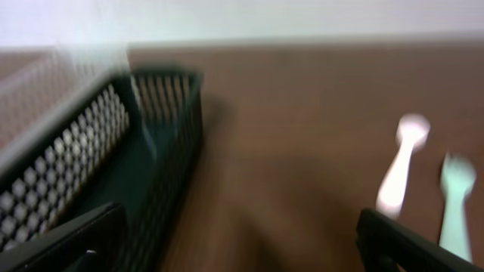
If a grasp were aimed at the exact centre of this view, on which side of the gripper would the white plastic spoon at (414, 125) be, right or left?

right

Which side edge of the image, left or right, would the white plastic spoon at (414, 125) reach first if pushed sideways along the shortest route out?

right

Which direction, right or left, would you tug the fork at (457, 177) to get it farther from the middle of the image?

right

